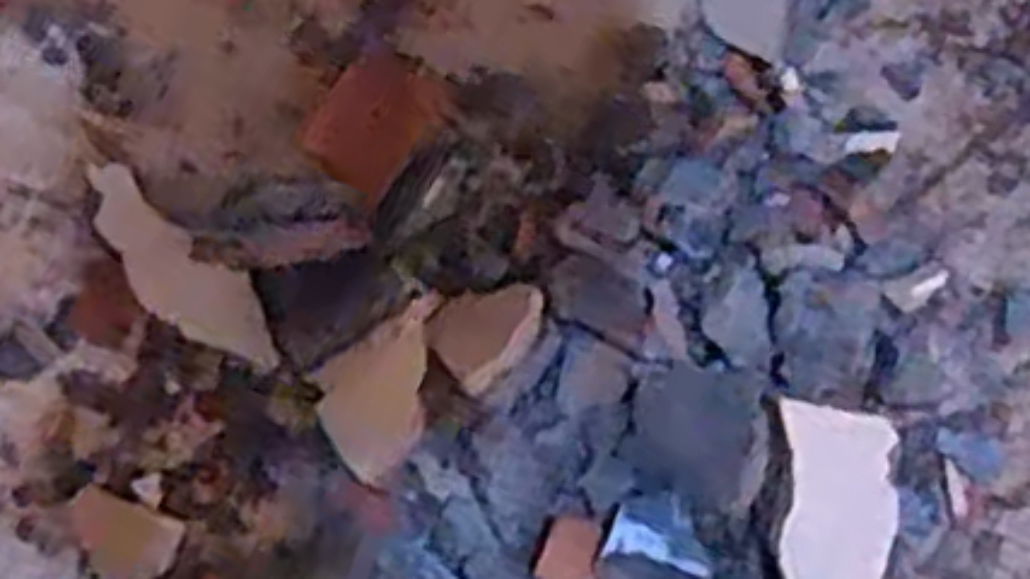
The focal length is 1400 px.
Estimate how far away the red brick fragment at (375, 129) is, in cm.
57.7
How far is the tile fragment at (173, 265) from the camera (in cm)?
56.7
